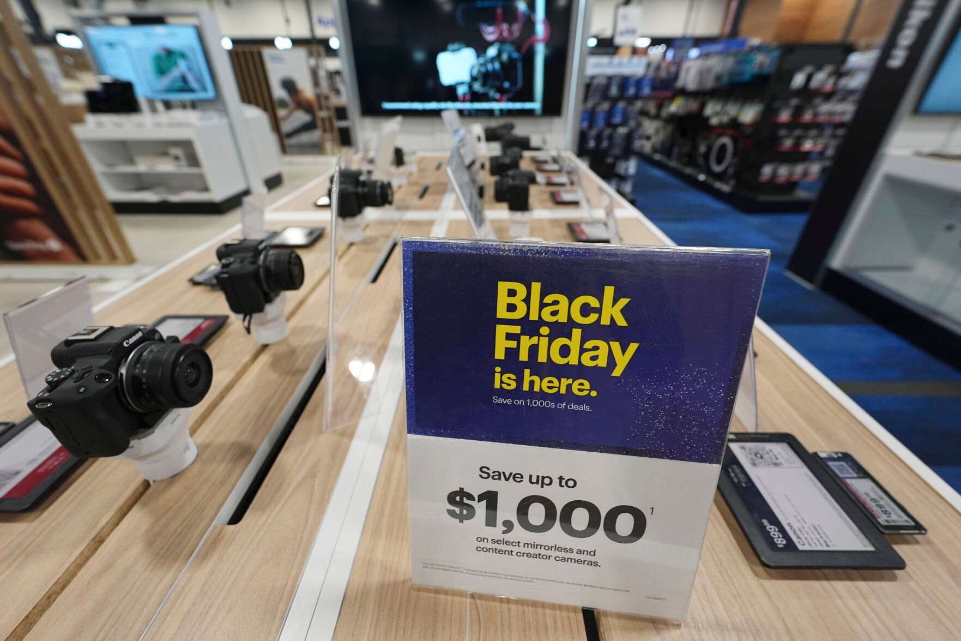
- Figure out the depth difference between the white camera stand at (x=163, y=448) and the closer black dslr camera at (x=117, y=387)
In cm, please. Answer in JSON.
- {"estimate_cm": 5.3}
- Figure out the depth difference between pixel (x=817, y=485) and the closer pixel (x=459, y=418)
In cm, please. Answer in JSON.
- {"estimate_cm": 10.1}
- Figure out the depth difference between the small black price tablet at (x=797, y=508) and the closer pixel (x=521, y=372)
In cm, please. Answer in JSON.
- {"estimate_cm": 10.1}
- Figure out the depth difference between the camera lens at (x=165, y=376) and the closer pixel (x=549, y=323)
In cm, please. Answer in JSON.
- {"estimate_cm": 8.2}
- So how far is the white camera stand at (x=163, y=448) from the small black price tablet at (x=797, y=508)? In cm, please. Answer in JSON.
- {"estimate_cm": 50.5}
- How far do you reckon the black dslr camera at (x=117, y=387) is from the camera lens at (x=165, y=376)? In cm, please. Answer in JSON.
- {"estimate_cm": 3.1}
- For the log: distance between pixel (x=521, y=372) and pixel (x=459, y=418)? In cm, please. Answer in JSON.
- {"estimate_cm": 4.9}
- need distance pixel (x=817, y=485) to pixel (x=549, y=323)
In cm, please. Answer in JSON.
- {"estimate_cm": 29.8}
